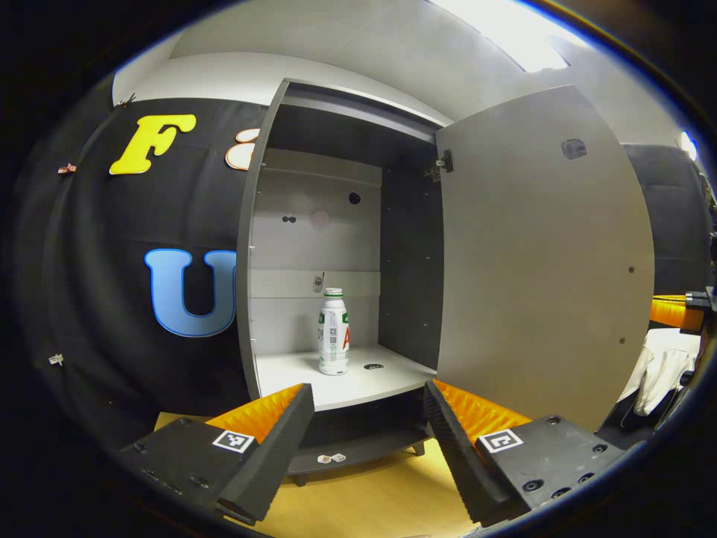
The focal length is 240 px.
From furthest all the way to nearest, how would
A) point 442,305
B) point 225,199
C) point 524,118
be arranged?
1. point 225,199
2. point 442,305
3. point 524,118

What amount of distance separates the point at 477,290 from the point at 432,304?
0.130 m

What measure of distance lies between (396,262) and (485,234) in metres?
0.286

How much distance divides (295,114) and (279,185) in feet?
0.793

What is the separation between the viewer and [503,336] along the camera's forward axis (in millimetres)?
311

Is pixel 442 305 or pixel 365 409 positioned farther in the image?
pixel 365 409

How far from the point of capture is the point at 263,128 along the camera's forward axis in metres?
0.273

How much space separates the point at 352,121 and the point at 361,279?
457 mm

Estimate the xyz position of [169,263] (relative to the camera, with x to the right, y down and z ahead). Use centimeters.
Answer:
(-59.3, -2.3, 57.6)

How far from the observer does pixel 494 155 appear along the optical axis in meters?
0.321

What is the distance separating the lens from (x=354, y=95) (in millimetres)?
362

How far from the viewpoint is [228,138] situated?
0.675 meters

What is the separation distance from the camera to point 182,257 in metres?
0.603

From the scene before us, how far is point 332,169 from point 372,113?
10.41 inches

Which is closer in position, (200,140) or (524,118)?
(524,118)

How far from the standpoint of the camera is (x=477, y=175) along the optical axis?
0.363 meters

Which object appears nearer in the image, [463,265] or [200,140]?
[463,265]

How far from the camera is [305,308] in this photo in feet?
1.972

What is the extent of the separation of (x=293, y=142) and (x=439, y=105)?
5.996 feet

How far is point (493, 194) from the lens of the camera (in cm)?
33.6

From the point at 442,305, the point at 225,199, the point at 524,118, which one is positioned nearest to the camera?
the point at 524,118

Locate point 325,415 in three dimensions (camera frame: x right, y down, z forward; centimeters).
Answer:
(-9.6, 45.7, 54.3)

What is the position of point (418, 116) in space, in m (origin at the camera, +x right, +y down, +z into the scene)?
(0.133, -0.395, 0.427)
